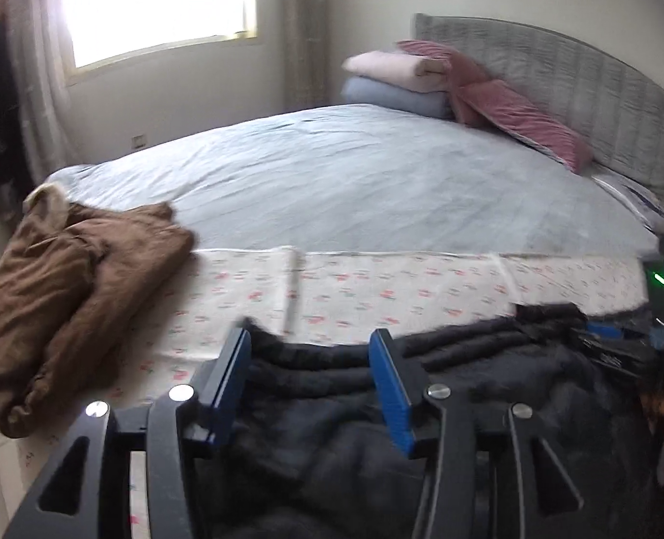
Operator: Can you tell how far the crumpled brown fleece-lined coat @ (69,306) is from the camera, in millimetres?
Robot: 203
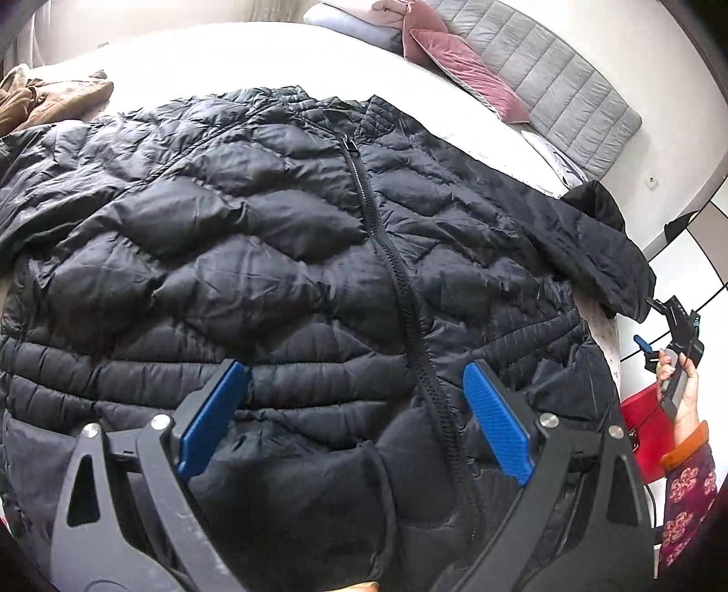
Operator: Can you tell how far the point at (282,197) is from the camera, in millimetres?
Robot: 186
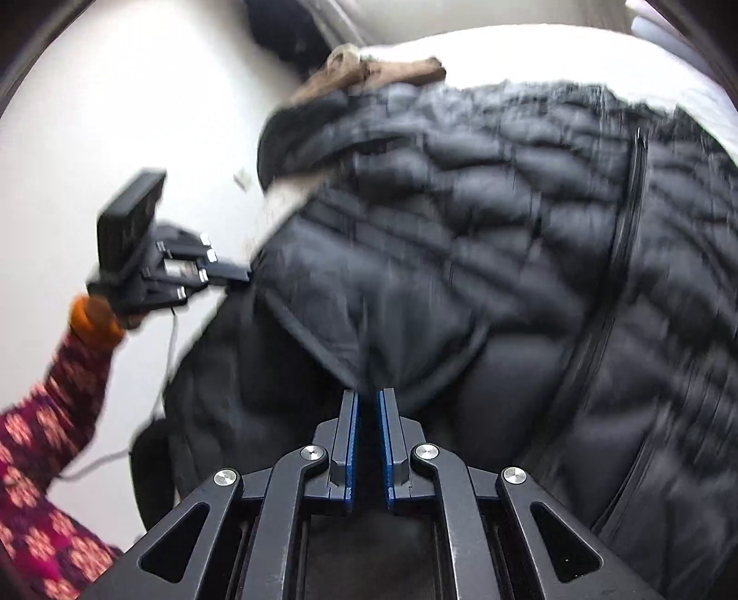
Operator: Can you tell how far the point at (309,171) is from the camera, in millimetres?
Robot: 317
